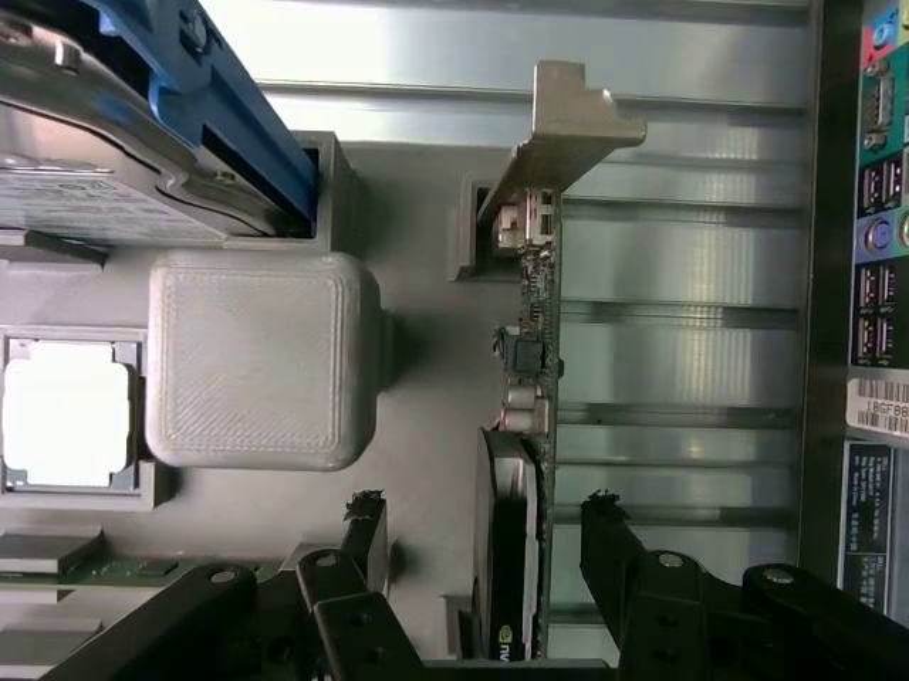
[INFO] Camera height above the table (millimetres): 213
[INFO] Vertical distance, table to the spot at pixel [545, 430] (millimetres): 80
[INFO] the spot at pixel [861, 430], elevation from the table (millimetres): 24
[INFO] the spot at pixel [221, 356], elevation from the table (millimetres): 142
